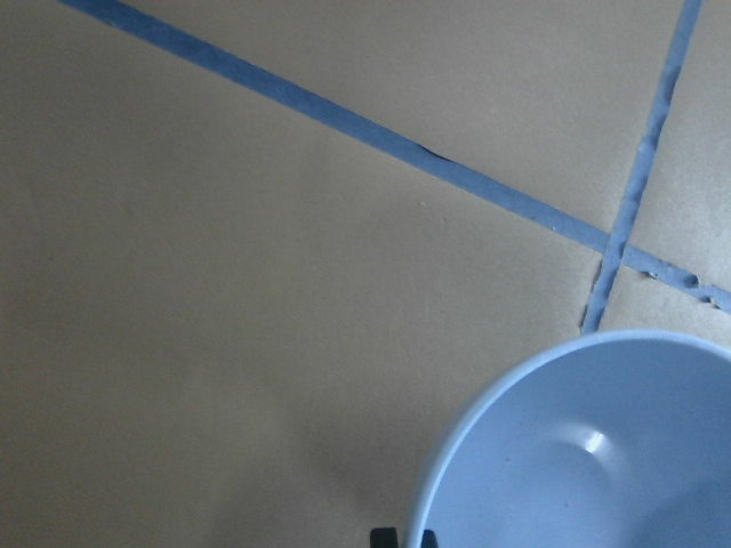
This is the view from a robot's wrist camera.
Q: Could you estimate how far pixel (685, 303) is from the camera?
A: 0.253 m.
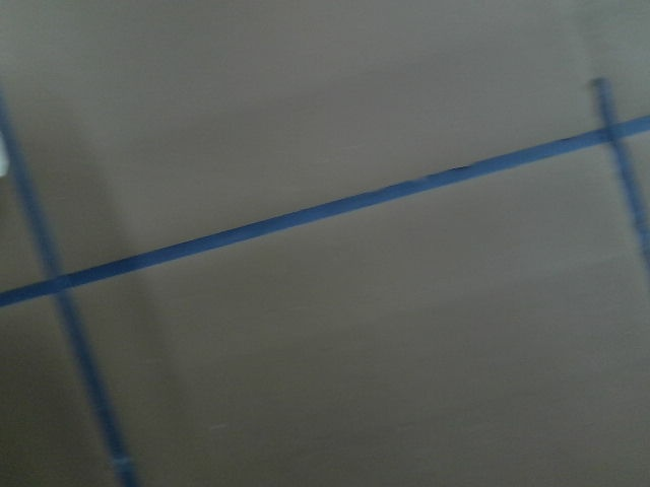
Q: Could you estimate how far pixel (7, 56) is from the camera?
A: 0.310 m.
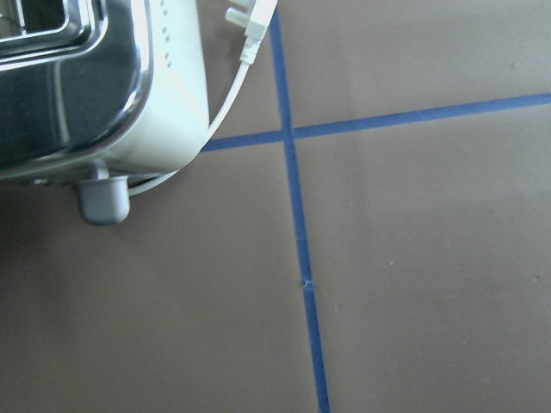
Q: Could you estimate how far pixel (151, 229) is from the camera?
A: 0.354 m.
